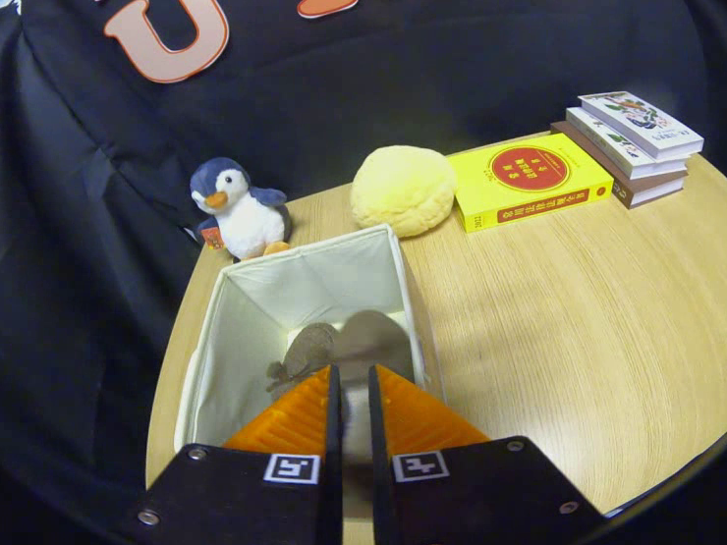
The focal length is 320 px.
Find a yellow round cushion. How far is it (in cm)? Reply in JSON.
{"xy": [403, 189], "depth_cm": 43.2}
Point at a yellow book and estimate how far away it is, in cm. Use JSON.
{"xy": [529, 182], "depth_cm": 45.1}
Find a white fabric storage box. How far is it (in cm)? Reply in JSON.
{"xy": [244, 334], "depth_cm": 32.9}
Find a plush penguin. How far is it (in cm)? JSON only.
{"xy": [239, 211], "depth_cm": 52.1}
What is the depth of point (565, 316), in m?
0.310
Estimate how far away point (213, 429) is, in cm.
21.0
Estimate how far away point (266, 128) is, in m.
0.680
